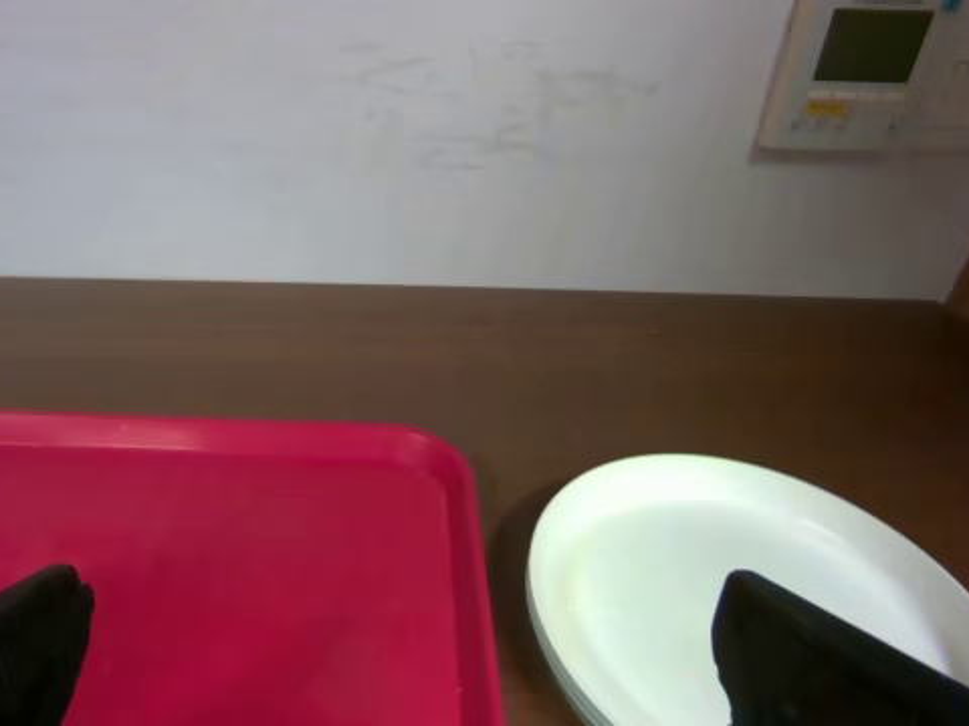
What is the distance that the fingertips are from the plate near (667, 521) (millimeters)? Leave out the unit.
284
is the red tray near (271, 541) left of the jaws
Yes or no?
yes
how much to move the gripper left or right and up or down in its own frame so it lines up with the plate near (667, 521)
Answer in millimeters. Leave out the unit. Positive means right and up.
[138, -145]
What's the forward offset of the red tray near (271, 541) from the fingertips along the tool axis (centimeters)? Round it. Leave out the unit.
19
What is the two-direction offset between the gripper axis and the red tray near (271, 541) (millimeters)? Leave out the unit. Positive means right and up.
[-64, -146]
